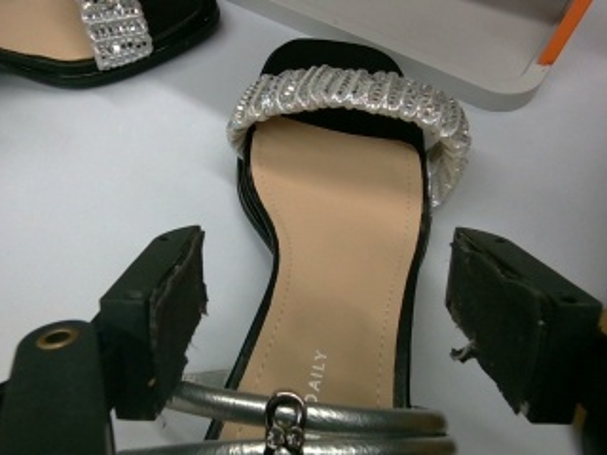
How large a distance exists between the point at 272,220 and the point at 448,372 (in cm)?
8.8

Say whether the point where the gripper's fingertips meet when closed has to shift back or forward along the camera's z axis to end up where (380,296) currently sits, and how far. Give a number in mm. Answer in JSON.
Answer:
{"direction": "forward", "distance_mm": 27}

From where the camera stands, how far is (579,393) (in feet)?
0.226

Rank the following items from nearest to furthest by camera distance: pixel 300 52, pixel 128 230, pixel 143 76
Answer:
1. pixel 128 230
2. pixel 300 52
3. pixel 143 76

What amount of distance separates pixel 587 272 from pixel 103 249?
206mm

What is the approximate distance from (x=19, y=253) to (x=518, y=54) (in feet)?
0.865

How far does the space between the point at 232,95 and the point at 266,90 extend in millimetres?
56

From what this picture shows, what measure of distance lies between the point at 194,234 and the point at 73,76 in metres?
0.181

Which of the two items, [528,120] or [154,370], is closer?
[154,370]

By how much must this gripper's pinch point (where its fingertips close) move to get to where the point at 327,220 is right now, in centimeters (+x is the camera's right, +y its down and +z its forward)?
(0.4, -0.9, 5.1)

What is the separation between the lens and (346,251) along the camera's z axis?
15.6 centimetres

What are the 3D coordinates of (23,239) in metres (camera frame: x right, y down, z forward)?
(-0.129, 0.006, 0.185)

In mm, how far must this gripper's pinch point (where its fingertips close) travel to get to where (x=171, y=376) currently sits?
52

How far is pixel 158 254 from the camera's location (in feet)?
0.265

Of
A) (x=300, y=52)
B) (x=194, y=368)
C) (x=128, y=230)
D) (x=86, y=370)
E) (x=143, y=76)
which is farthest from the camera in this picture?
(x=143, y=76)

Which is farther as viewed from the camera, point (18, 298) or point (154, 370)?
point (18, 298)

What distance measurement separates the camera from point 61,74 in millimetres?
217

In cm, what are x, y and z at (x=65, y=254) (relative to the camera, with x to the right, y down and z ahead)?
(-10.7, 1.2, 18.0)

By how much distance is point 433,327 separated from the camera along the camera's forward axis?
164mm

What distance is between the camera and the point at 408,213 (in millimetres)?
166

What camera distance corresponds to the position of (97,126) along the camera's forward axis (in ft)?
0.702

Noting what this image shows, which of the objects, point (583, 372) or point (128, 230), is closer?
point (583, 372)

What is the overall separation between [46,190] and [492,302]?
0.202 metres

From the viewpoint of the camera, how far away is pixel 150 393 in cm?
6.8

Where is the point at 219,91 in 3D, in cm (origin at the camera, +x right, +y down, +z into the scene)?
(-4.6, -7.4, 22.2)

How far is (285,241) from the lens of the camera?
0.153 m

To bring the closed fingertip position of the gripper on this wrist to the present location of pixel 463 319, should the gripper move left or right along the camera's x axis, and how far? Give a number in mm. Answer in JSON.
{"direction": "right", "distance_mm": 30}
